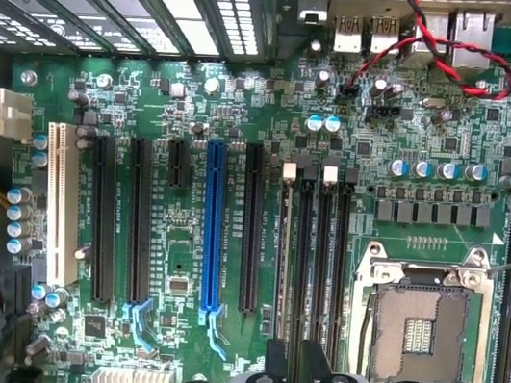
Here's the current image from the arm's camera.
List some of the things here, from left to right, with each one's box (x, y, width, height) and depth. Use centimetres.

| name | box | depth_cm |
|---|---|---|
| white expansion slot | [46, 122, 33, 165] | 19.6 |
| black expansion slot | [90, 137, 26, 165] | 20.2 |
| black expansion slot | [127, 138, 25, 165] | 20.3 |
| black expansion slot | [167, 140, 23, 49] | 19.9 |
| blue expansion slot | [199, 140, 28, 185] | 19.9 |
| black expansion slot | [239, 143, 25, 171] | 19.9 |
| black memory slot | [310, 184, 24, 160] | 20.4 |
| black memory slot | [327, 184, 27, 186] | 20.9 |

